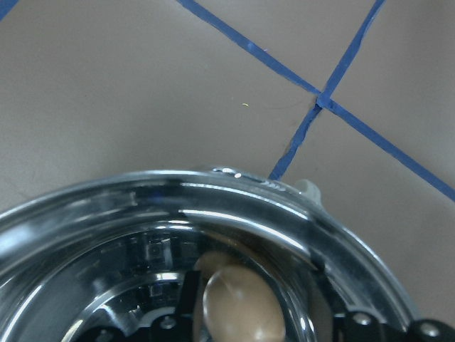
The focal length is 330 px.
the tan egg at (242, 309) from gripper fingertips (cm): 1.7
